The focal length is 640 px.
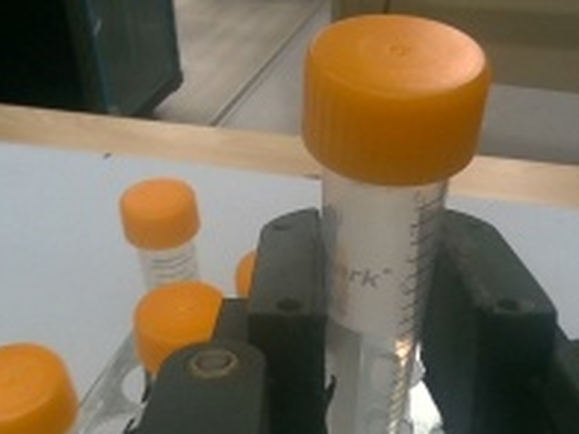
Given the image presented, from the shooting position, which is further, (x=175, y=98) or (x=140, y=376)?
(x=175, y=98)

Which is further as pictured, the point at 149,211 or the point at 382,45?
the point at 149,211

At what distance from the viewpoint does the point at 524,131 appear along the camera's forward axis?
2.079 m

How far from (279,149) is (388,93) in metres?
0.465

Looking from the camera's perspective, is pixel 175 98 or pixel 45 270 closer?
pixel 45 270

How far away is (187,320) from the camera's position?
0.134 meters

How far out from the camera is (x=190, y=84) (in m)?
2.431

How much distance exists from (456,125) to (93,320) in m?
0.293

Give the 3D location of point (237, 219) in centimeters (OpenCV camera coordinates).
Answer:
(-3.1, 0.2, 40.2)

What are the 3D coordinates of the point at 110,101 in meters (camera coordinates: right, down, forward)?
(-0.475, -0.305, 1.781)

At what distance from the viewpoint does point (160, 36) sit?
2.032 metres

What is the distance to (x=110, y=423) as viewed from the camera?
18.1 cm

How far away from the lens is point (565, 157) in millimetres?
1921

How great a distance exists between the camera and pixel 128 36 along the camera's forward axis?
184.1 cm

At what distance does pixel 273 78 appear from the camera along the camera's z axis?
248.4cm

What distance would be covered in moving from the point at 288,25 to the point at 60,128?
103.31 inches

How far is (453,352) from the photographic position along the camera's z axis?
0.270 ft

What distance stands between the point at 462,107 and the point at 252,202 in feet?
1.174

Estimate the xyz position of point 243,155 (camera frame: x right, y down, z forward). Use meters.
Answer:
(-0.035, -0.048, 0.517)

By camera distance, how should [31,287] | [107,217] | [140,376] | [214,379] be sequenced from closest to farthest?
1. [214,379]
2. [140,376]
3. [31,287]
4. [107,217]

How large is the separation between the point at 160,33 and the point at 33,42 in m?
0.574

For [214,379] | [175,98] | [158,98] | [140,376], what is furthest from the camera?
[175,98]

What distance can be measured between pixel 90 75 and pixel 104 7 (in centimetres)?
19.4
